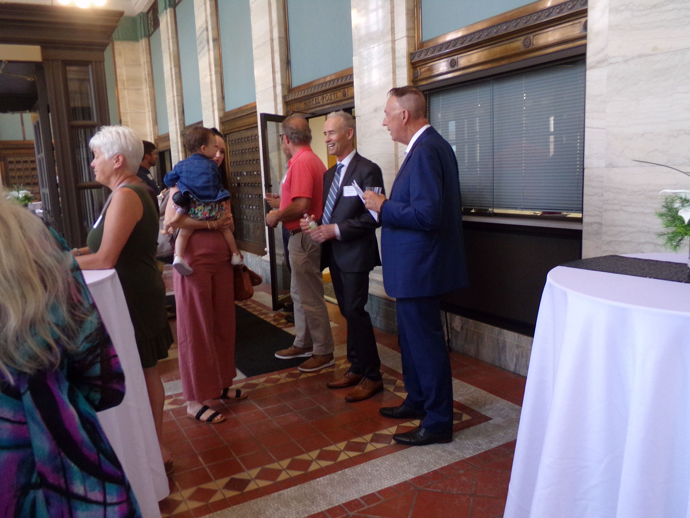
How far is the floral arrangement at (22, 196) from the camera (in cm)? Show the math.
Endpoints: (13, 185), (33, 201)
Actual size: about 19.9 cm
Size in pixels = sqrt((33 - 13)^2 + (201 - 185)^2) = 26 px
Focal length: about 530 px
Distance = focal length * actual size / size in pixels = 530 * 19.9 / 26 = 405.7 cm
